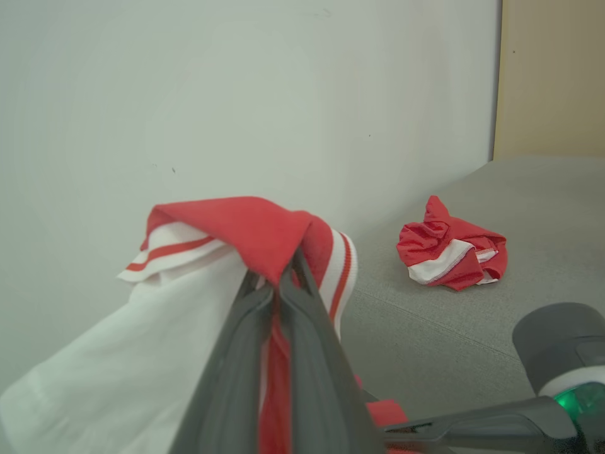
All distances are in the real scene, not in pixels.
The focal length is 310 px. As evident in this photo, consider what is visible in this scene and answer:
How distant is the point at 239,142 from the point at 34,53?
0.337m

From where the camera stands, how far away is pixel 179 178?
0.539 m

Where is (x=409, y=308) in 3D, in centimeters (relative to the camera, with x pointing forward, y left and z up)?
(53.0, -18.0, -13.8)

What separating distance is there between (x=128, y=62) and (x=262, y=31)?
0.259 metres

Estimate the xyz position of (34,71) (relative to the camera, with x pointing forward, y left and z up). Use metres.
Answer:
(0.366, 0.350, 0.205)

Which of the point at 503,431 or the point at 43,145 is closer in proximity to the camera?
the point at 503,431

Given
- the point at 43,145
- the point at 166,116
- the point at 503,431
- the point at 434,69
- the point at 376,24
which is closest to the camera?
the point at 503,431

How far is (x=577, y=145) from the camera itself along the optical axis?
1.003 meters

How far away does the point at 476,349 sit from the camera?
0.456 m

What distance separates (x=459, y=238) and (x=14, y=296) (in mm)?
715

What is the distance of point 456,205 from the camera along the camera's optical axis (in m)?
0.836

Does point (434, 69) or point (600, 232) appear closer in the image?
point (600, 232)

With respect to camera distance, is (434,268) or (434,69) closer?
(434,268)

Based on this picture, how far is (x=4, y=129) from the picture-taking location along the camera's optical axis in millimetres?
357

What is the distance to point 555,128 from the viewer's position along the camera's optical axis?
1.020 metres

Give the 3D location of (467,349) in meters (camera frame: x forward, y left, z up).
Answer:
(0.461, -0.242, -0.179)

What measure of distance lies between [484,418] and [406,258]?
41.0cm

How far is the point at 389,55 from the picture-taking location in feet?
2.726

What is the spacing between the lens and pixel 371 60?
2.595 ft

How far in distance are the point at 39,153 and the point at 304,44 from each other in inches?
20.84

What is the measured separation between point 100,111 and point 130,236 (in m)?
0.200

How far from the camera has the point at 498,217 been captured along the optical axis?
2.397 ft

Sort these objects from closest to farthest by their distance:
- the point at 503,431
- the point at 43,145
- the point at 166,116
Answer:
the point at 503,431 → the point at 43,145 → the point at 166,116
